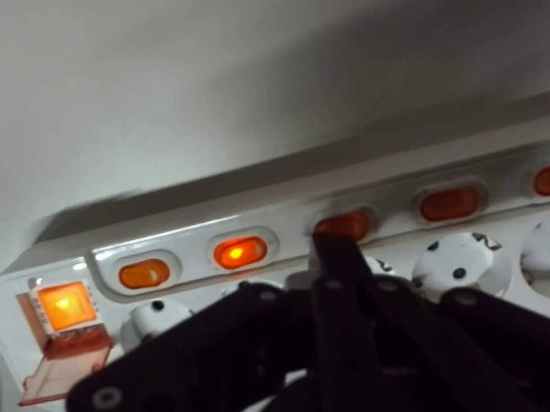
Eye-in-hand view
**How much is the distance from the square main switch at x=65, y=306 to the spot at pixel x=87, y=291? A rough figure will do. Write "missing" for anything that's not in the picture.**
Roughly 13 millimetres in a straight line.

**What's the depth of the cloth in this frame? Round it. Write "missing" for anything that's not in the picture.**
missing

